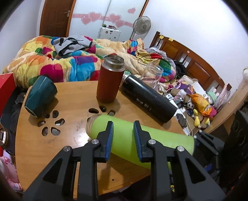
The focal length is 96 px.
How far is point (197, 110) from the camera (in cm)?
67.8
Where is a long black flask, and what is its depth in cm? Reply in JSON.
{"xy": [147, 100], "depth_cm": 28.7}
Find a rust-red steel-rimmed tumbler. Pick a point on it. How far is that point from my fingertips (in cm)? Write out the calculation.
Where the fingertips would meet: at (123, 124), depth ≈ 13.1 cm
Rust-red steel-rimmed tumbler: at (108, 80), depth ≈ 22.3 cm
Ahead = object depth − fingertip depth = 22.3 − 13.1 = 9.2 cm
Right of the fingertips ≈ -3.6 cm
Down from the fingertips ≈ -8.1 cm
Total distance = √(ahead² + right² + down²) = √(9.2² + (-3.6)² + (-8.1)²) = 12.8 cm
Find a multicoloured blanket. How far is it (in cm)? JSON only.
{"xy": [62, 64], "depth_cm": 39.8}
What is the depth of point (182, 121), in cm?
50.9
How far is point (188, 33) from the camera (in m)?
0.88
